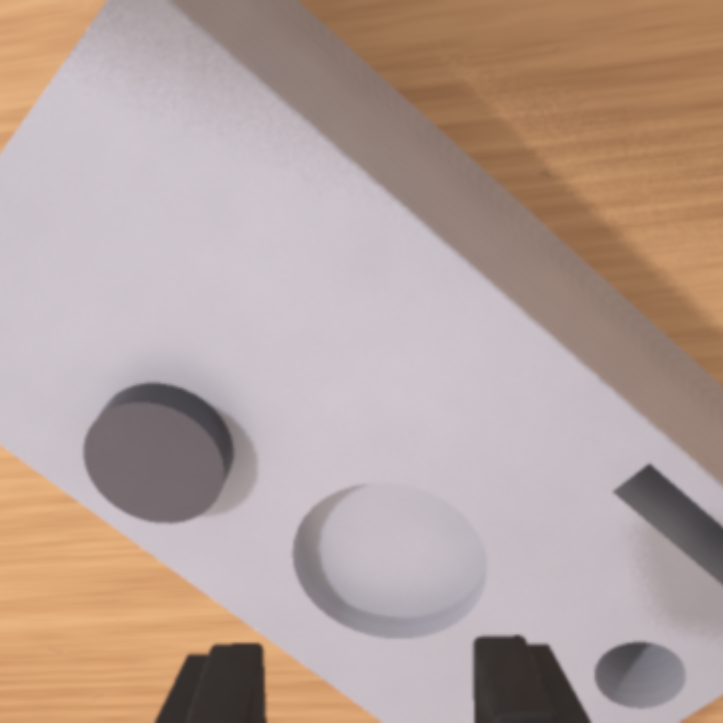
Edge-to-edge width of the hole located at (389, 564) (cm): 4.6
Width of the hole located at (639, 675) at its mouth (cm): 2.2
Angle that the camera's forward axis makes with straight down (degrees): 30
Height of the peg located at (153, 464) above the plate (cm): 0.9
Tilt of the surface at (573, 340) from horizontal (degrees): 89
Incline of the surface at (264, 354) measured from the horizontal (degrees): 0
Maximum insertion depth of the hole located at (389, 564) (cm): 0.8
